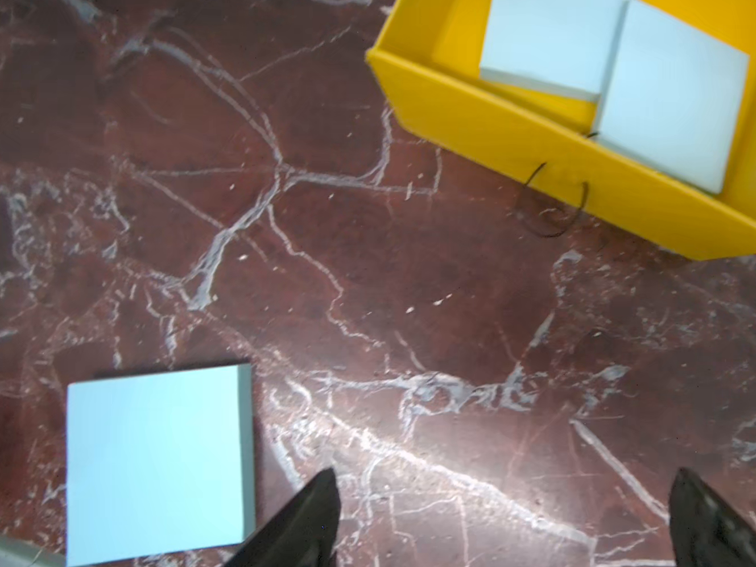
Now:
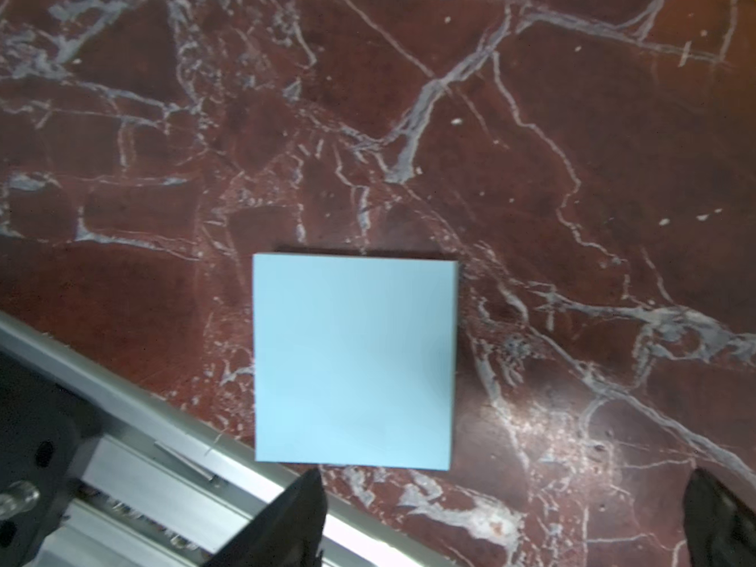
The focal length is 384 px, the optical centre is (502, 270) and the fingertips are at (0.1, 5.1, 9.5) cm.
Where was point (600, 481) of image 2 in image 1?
[385, 529]
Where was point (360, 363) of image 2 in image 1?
[162, 462]
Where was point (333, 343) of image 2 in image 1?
[138, 449]
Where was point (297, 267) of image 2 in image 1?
[105, 390]
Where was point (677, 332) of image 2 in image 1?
[431, 392]
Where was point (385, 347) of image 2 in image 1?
[181, 446]
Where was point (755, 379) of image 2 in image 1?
[497, 420]
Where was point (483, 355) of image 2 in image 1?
[276, 437]
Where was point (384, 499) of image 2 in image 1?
out of view
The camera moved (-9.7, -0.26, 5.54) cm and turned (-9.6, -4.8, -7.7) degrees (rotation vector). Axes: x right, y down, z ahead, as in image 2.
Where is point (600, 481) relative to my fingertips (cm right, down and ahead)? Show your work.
Same point in image 1: (385, 529)
Lens distortion: small
With the camera's turn undone = (385, 529) rotated by (9.6, 4.8, 7.7) degrees = (402, 426)
Shift in x = 402 - 600 = -198 px
Pixels from centre = 402 - 502 = -100 px
Depth = (focal length * move right - pixels from centre * move ahead) / shift = (384 * (-9.7) - (-100) * 5.54) / (-198) = (-3724.8 - (-554)) / (-198) = -3170.8 / (-198) = 16.0 cm
Right of the camera ≈ 4.1 cm
Down from the camera ≈ 8.2 cm
From the fingertips = (right, down, depth) - fingertips = (4.1, 8.2, 16.0) - (0.1, 5.1, 9.5) = (4.0, 3.1, 6.5) cm
Between the fingers? no
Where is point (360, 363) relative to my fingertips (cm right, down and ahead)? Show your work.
Same point in image 1: (162, 462)
Lens distortion: small
With the camera's turn undone = (162, 462) rotated by (9.6, 4.8, 7.7) degrees = (216, 339)
Shift in x = 216 - 360 = -144 px
Pixels from centre = 216 - 502 = -286 px
Depth = (focal length * move right - pixels from centre * move ahead) / shift = (384 * (-9.7) - (-286) * 5.54) / (-144) = (-3724.8 - (-1584.44)) / (-144) = -2140.36 / (-144) = 14.9 cm
Right of the camera ≈ -5.5 cm
Down from the camera ≈ 3.4 cm
From the fingertips = (right, down, depth) - fingertips = (-5.5, 3.4, 14.9) - (0.1, 5.1, 9.5) = (-5.6, -1.7, 5.4) cm
Between the fingers? no
